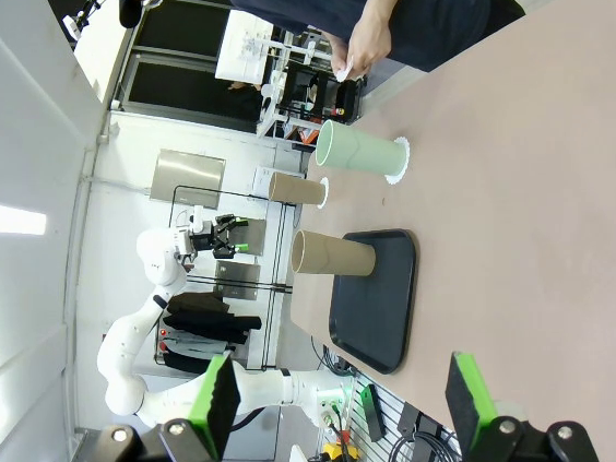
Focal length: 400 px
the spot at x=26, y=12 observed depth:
187.0 cm
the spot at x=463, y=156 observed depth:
56.6 cm
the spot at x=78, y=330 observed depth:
403.9 cm
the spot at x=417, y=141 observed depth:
70.0 cm
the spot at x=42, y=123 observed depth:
267.3 cm
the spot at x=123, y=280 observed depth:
422.2 cm
